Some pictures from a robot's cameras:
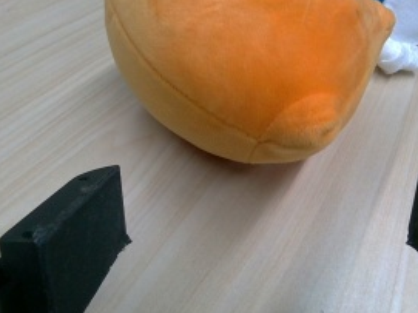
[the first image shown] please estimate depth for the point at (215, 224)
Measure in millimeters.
170 mm

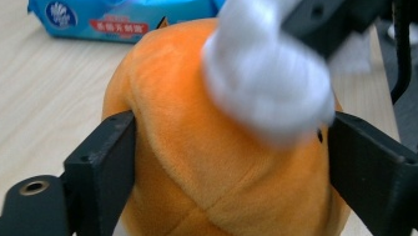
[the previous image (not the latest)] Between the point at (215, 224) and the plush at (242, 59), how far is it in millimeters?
85 mm

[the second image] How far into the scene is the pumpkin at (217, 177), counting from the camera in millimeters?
72 mm

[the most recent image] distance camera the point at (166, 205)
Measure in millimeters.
78 mm

